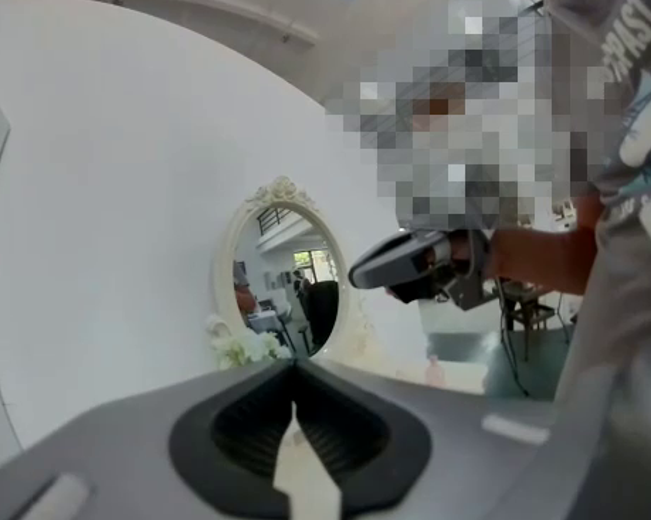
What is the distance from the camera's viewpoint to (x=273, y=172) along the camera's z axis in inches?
30.94

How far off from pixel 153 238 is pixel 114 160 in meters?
0.30

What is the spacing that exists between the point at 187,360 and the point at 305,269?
493mm

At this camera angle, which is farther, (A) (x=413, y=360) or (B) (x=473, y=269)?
(A) (x=413, y=360)

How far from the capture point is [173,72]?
57.3cm

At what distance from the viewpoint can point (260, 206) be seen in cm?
68.6

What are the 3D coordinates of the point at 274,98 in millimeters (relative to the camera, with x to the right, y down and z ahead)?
(-234, -836, 909)

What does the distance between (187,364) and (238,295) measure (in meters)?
0.25

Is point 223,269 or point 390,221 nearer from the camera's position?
point 223,269

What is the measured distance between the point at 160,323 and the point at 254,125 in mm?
841

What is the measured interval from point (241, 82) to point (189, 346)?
1157 mm

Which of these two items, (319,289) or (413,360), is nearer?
(319,289)

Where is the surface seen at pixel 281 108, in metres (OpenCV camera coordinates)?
(-0.198, -0.772, 0.919)

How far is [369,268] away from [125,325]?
23.23 inches

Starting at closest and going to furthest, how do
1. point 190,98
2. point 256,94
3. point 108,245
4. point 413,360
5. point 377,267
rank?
point 377,267 → point 108,245 → point 190,98 → point 256,94 → point 413,360

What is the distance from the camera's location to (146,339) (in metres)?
0.41

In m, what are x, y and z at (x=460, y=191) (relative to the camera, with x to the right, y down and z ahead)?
(0.139, -0.067, 0.200)

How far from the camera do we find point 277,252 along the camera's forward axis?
0.72 m

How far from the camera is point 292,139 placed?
909 mm

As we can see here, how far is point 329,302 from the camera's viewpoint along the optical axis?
831 millimetres

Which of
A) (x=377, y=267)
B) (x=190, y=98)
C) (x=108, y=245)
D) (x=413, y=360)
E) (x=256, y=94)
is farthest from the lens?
(x=413, y=360)

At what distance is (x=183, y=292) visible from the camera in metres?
0.50

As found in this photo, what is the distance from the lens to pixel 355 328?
0.82 m
